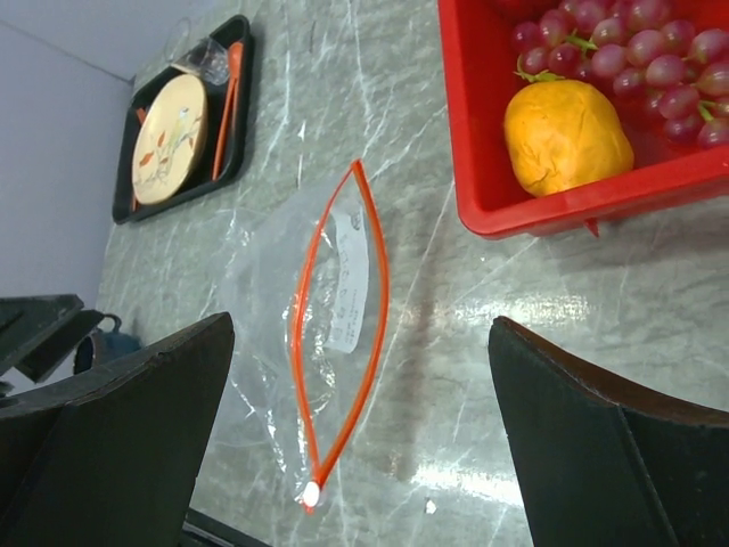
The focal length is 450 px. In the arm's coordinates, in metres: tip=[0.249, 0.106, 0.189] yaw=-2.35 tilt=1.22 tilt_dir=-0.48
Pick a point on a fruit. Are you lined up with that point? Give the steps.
Fruit: at (567, 143)
Where the gripper would land if lowered straight down: (549, 352)
Error right in the picture ≈ 0.040 m
Error up in the picture ≈ 0.108 m
Picture right, in the arm's axes = (cos(yaw), sin(yaw)) = (cos(-2.35), sin(-2.35)) = (-0.703, -0.711)
Picture up, in the arm's axes = (-sin(yaw), cos(yaw)) = (0.711, -0.703)
Move = error right × picture right + error up × picture up = 0.040 × (-0.703, -0.711) + 0.108 × (0.711, -0.703) = (0.049, -0.104) m
New position = tip + move = (0.249, 0.106) + (0.049, -0.104) = (0.298, 0.002) m
Length of the move = √(0.049² + (-0.104)²) = 0.115 m
Lined up (within 0.02 m)? 0.115 ≥ 0.02, so no
